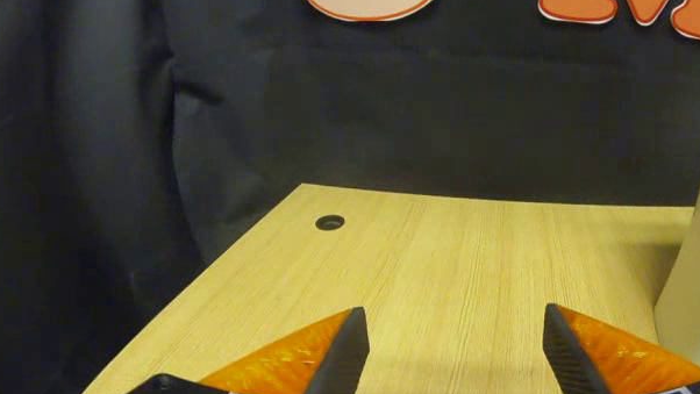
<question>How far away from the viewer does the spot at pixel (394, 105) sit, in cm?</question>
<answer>around 57.4 cm</answer>
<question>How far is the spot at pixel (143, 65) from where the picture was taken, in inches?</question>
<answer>around 20.8 in</answer>
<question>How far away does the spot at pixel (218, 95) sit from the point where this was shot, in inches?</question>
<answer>around 24.4 in</answer>
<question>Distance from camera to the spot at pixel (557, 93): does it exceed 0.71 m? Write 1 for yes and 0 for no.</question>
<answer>0</answer>
